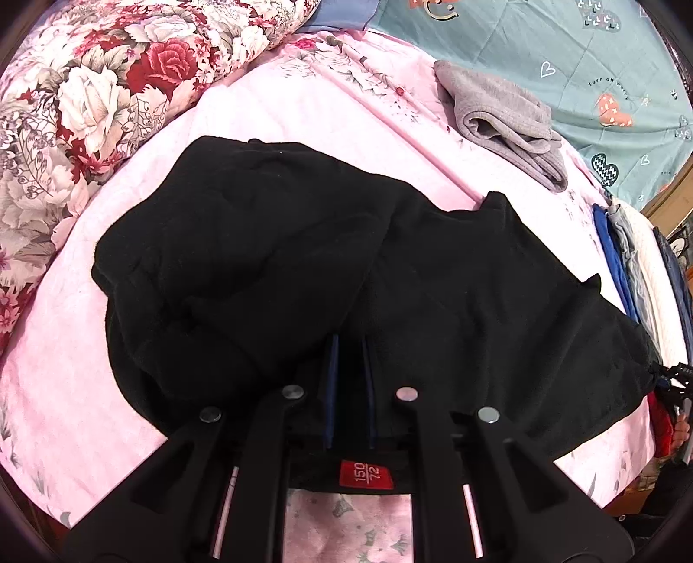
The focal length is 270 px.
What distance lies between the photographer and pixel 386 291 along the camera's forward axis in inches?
5.67

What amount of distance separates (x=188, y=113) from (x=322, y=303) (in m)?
0.236

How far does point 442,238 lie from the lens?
176mm

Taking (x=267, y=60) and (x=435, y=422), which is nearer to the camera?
(x=435, y=422)

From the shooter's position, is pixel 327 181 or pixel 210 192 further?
pixel 327 181

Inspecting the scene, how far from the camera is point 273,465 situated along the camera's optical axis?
0.157 feet

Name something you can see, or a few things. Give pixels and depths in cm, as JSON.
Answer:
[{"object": "pink sheet", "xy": [276, 108], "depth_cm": 22.7}, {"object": "red tag", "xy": [365, 474], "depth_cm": 7.8}, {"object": "black pants", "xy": [346, 277], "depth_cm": 12.0}]

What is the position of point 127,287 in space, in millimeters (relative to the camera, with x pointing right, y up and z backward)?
(-84, -5, -77)

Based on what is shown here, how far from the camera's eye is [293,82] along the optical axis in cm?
25.8

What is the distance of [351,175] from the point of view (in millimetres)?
165

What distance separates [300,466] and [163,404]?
5.8 cm

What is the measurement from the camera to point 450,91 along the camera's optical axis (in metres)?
0.313

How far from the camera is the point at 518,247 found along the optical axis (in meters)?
0.213

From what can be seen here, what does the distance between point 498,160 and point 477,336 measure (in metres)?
0.302

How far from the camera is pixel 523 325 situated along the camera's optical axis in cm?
17.3

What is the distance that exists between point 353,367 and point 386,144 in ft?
0.730

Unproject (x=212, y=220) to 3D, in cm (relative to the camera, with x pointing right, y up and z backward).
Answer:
(-5.8, 2.4, -10.4)

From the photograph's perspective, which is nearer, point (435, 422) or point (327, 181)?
point (435, 422)
